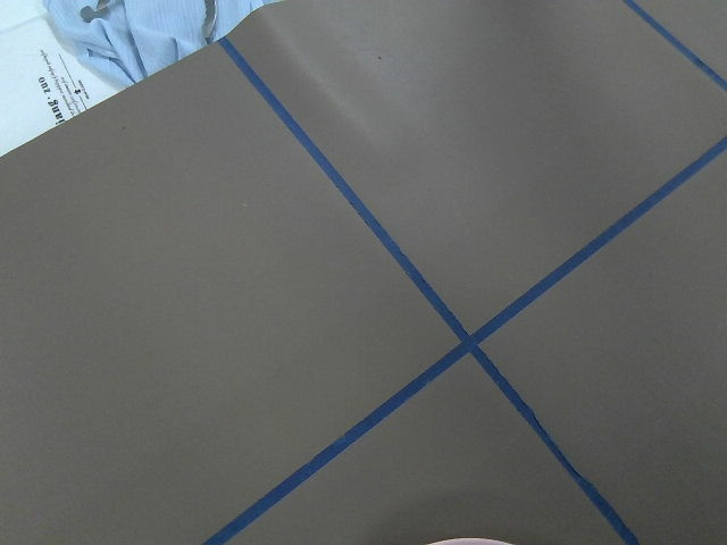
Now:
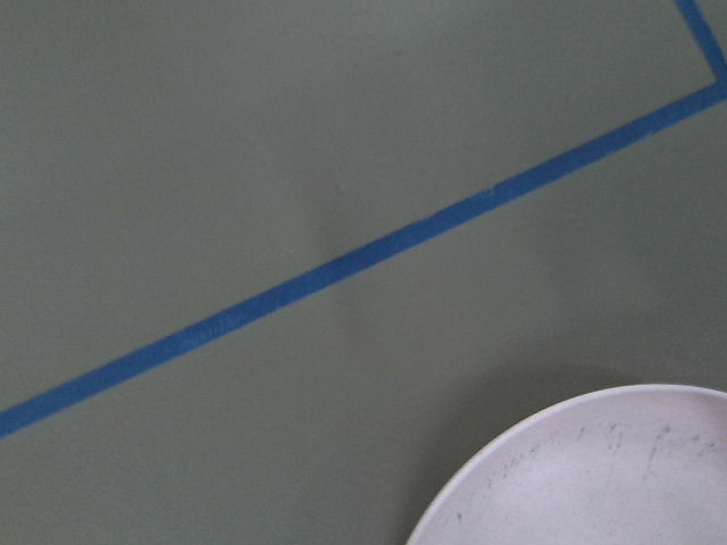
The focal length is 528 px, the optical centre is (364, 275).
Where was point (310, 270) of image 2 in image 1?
[248, 508]
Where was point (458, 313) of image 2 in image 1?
[336, 516]
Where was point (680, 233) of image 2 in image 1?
[457, 438]
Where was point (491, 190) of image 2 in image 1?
[343, 437]
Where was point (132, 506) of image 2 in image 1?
out of view
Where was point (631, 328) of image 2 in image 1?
[438, 503]
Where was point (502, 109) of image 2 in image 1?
[342, 388]
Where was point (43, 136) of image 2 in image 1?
[92, 461]
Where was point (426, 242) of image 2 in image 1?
[311, 476]
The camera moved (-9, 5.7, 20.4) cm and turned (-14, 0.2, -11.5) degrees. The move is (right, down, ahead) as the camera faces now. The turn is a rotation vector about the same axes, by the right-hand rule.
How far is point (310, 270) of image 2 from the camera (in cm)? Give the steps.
Same point in image 1: (248, 508)
Lens distortion: small
Without the rotation = (248, 508) rotated by (14, -0.2, 11.5) degrees = (225, 342)
Disparity in x = 225 - 310 = -85 px
Pixels from centre = 225 - 364 = -139 px
Depth = (focal length * move right - pixels from centre * move ahead) / disparity = (528 * (-9) - (-139) * 20.4) / (-85) = (-4752 - (-2835.6)) / (-85) = -1916.4 / (-85) = 22.5 cm
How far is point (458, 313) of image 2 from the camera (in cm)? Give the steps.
Same point in image 1: (336, 516)
Lens distortion: small
Without the rotation = (336, 516) rotated by (14, -0.2, 11.5) degrees = (305, 364)
Disparity in x = 305 - 458 = -153 px
Pixels from centre = 305 - 364 = -59 px
Depth = (focal length * move right - pixels from centre * move ahead) / disparity = (528 * (-9) - (-59) * 20.4) / (-153) = (-4752 - (-1203.6)) / (-153) = -3548.4 / (-153) = 23.2 cm
